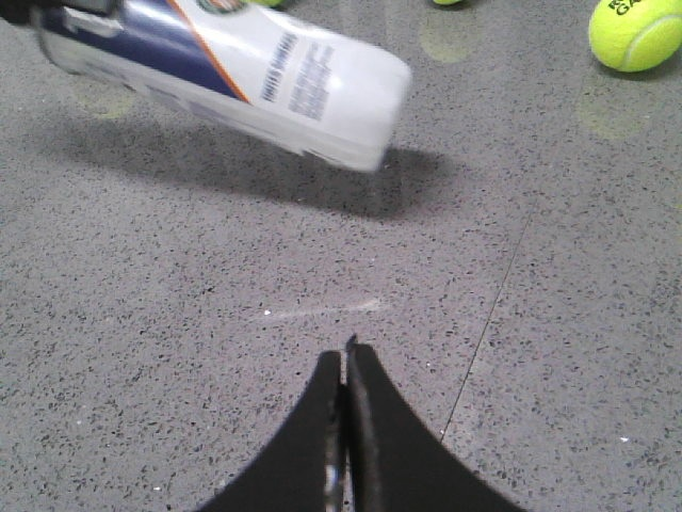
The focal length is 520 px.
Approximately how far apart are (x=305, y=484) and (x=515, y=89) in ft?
1.387

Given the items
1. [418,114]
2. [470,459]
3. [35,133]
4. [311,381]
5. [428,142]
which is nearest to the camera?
[311,381]

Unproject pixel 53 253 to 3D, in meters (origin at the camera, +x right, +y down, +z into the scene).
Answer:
(-0.202, 0.007, 0.377)

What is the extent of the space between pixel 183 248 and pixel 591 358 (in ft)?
0.845

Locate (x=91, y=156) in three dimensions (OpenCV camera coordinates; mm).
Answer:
(-213, -75, 456)

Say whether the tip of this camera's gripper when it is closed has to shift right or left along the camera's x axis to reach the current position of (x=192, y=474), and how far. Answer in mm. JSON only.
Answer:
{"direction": "left", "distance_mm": 73}

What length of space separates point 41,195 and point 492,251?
0.354m

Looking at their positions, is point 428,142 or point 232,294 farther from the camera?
point 428,142

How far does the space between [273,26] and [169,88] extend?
6.7 centimetres

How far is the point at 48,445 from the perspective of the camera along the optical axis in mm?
276

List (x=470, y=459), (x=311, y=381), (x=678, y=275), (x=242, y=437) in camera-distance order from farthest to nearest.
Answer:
(x=678, y=275) → (x=242, y=437) → (x=470, y=459) → (x=311, y=381)

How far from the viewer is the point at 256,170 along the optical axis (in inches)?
16.05

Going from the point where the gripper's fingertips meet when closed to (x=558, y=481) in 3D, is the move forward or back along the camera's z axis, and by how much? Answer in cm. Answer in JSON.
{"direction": "forward", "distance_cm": 11.1}

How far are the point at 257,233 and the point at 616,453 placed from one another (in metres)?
0.240

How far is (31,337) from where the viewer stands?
12.86 inches

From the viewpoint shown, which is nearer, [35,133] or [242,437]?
[242,437]

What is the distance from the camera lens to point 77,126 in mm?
494

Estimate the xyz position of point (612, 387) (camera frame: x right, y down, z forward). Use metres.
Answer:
(0.130, 0.068, 0.251)

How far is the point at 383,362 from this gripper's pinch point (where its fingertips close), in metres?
0.166

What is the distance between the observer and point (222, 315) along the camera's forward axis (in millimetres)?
316

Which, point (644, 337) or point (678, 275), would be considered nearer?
point (644, 337)

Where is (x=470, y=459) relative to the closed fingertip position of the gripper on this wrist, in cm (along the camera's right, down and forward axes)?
(5.7, 6.5, 12.3)

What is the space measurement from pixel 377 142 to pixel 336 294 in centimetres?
9.3

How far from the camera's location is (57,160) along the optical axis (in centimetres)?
45.9

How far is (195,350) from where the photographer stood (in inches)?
11.87

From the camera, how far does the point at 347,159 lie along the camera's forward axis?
0.293 m

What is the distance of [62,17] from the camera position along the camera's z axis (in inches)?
11.13
